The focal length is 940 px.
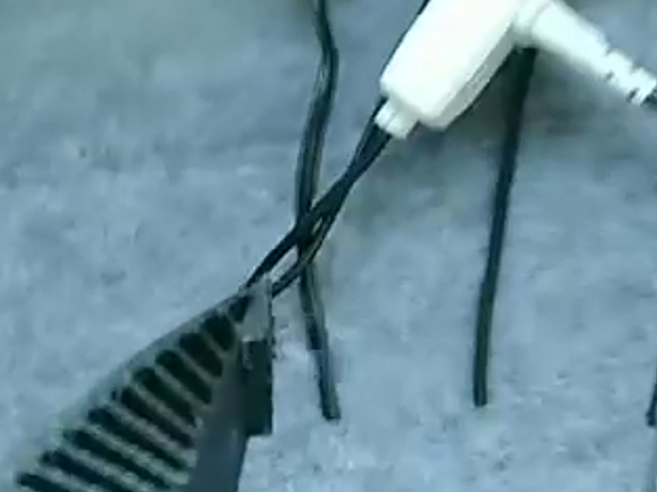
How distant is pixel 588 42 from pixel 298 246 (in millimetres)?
98

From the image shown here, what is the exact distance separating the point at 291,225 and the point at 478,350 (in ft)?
0.218

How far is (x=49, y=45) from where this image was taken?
0.313 m

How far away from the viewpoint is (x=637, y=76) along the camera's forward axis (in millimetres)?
238

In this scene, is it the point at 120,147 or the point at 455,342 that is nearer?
the point at 455,342

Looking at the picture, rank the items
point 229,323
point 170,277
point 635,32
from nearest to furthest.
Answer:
1. point 229,323
2. point 635,32
3. point 170,277

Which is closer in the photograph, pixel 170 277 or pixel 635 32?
pixel 635 32

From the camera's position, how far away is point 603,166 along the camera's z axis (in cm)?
26.2

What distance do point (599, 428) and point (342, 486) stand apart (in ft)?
0.243

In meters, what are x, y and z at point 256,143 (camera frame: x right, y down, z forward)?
(-0.022, -0.032, 0.291)

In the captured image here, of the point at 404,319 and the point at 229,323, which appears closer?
the point at 229,323

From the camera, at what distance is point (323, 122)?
282 millimetres

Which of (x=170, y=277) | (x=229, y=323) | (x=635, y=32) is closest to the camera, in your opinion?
(x=229, y=323)

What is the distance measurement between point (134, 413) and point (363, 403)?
0.177 metres

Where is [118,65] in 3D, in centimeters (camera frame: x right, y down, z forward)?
(-6.9, -5.9, 30.6)

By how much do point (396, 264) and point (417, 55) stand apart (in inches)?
2.55

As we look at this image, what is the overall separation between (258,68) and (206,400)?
19.8cm

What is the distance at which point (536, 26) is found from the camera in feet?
0.781

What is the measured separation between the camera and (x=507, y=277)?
26.7 cm

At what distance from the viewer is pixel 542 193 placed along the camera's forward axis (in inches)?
10.48

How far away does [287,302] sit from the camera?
0.933 ft

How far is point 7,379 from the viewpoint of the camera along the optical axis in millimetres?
309

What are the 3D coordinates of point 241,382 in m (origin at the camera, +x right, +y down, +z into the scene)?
(-0.011, 0.017, 0.117)
